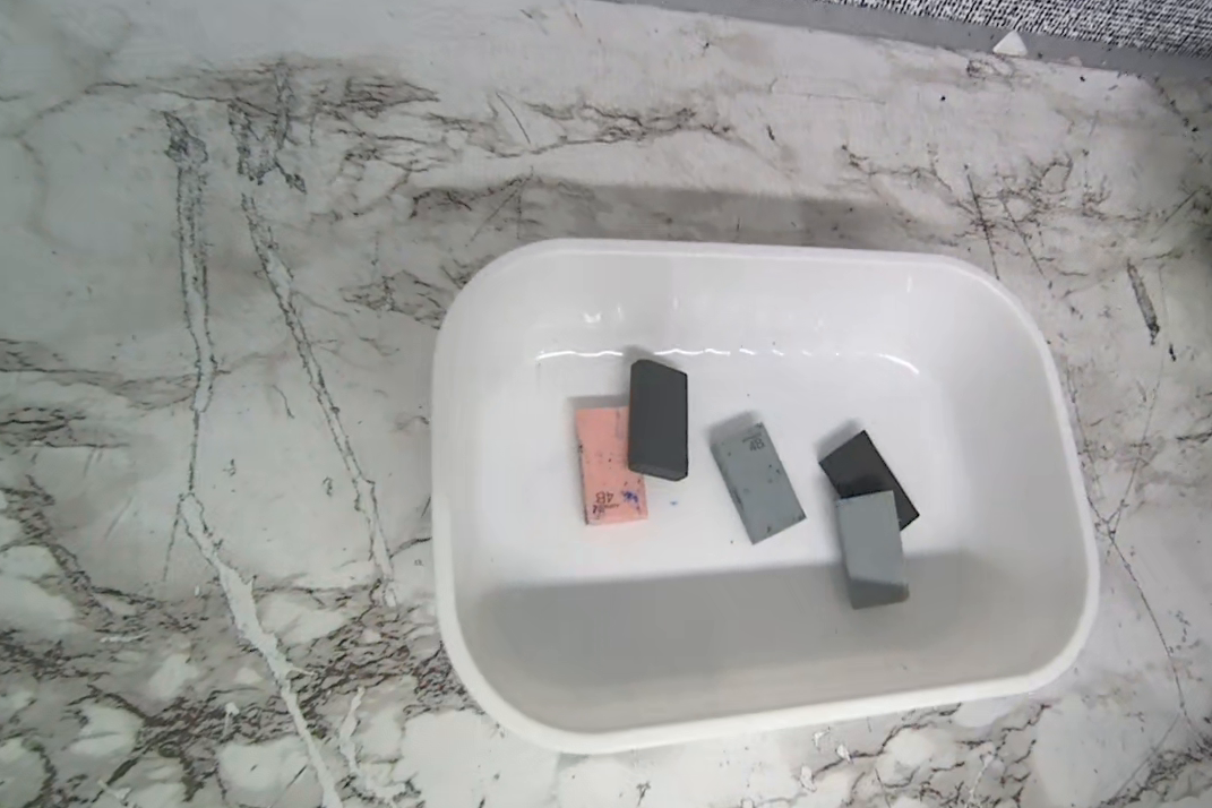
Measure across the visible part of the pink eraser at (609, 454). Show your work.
Physical size ≈ 4.3 cm
Edge pixels: (605, 407), (616, 521)
Size in pixels = sqrt((616 - 605)^2 + (521 - 407)^2) = 115 px
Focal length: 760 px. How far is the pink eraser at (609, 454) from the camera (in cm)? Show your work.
Depth = focal length * physical size / size in pixels = 760 * 4.3 / 115 = 28.4 cm
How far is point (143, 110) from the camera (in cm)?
30.0
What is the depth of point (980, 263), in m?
0.39
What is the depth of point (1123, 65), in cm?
47.2
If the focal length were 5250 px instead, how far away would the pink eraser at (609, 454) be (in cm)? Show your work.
Depth = focal length * physical size / size in pixels = 5250 * 4.3 / 115 = 196.3 cm
